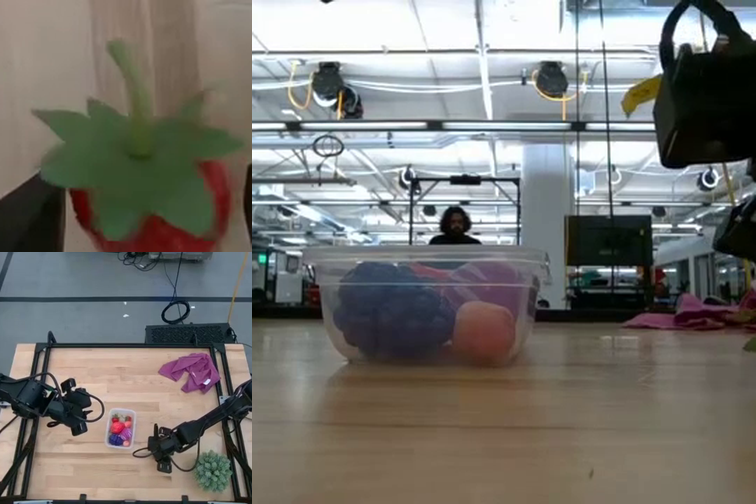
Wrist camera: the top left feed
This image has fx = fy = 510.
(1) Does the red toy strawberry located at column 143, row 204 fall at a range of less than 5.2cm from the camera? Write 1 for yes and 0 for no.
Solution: 0
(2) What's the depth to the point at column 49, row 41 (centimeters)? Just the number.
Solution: 12.5
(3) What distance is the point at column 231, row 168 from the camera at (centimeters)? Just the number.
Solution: 11.8
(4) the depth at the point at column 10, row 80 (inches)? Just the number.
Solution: 5.0
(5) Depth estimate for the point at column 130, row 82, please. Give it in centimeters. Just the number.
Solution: 11.9
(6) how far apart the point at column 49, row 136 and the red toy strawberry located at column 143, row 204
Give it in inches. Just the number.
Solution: 1.6
